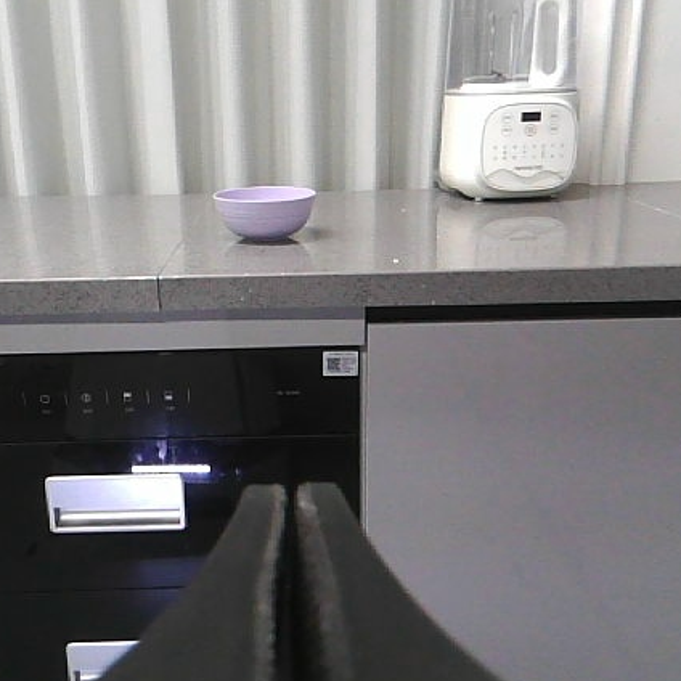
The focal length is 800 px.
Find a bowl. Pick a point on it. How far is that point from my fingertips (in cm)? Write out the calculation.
Where the fingertips would meet: at (293, 543), depth ≈ 12.0 cm
Bowl: at (270, 212), depth ≈ 96.9 cm
Ahead = object depth − fingertip depth = 96.9 − 12.0 = 84.9 cm
Right of the fingertips ≈ -2.7 cm
Down from the fingertips ≈ -19.0 cm
Straight-line distance = √(ahead² + right² + down²) = √(84.9² + (-2.7)² + (-19.0)²) = 87.0 cm
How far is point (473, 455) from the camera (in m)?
0.928
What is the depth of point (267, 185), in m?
1.476
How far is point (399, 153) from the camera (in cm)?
146.1
